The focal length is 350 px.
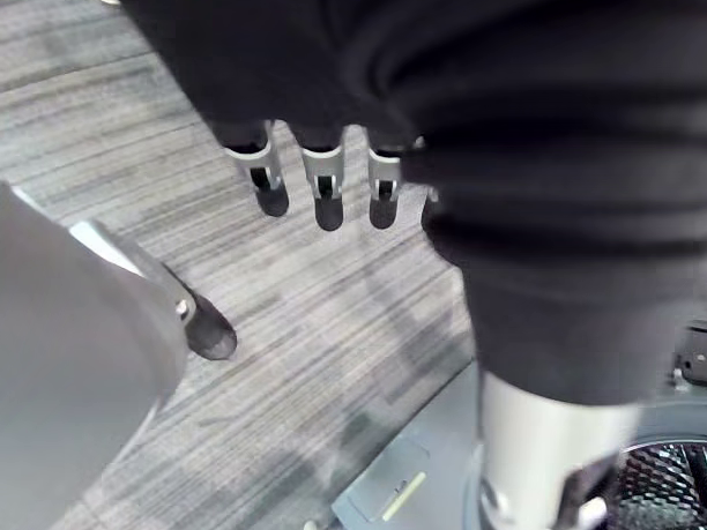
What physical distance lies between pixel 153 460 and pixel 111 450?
1.525 ft

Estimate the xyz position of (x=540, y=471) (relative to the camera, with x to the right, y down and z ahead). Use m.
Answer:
(0.038, 0.042, 0.069)

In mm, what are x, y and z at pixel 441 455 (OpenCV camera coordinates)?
(149, 320, 576)

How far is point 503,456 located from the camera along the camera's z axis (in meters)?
0.07

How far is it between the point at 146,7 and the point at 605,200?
8.4 cm

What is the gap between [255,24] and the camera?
0.07 metres

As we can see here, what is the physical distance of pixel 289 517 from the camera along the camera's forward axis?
0.61 meters

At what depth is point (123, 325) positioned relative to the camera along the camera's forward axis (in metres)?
0.17

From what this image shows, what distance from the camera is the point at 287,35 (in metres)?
0.07

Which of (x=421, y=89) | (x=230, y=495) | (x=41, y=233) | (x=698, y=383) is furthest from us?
(x=230, y=495)

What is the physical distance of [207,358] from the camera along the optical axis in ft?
1.87

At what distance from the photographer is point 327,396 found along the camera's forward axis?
2.128 ft

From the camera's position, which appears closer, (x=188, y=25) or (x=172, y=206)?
(x=188, y=25)

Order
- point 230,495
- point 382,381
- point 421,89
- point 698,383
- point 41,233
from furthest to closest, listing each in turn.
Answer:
point 382,381
point 230,495
point 698,383
point 41,233
point 421,89

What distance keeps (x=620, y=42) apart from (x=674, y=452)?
662 mm

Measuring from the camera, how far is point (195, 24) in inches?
2.69

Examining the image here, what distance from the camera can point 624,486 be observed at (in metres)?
0.48

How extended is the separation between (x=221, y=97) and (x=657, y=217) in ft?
0.31

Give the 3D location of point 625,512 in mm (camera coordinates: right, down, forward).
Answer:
(378, 343, 459)

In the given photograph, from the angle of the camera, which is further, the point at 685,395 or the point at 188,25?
the point at 685,395

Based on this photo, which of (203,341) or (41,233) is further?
(203,341)

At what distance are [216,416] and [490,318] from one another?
60.9 cm

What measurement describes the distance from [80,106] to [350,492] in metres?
0.74
